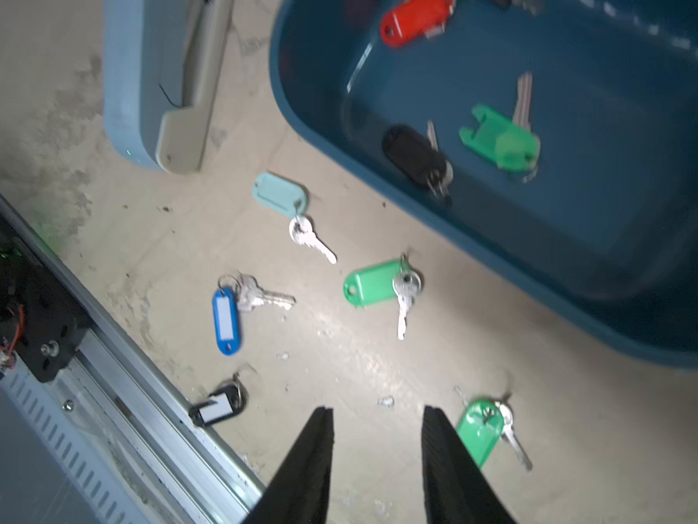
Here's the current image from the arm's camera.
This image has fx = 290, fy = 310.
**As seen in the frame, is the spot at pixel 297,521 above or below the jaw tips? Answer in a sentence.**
The spot at pixel 297,521 appears below the jaw tips in the frame.

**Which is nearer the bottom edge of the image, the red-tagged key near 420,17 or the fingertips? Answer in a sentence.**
The fingertips are closer to the bottom edge than the red-tagged key near 420,17.

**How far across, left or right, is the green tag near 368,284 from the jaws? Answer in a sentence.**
The TCP must translate sideways to align with the green tag near 368,284, by 7 mm left.

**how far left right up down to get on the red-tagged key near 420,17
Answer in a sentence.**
In the plane normal to the approach direction, the tool must move to align with the red-tagged key near 420,17 by 26 mm right and 133 mm up.

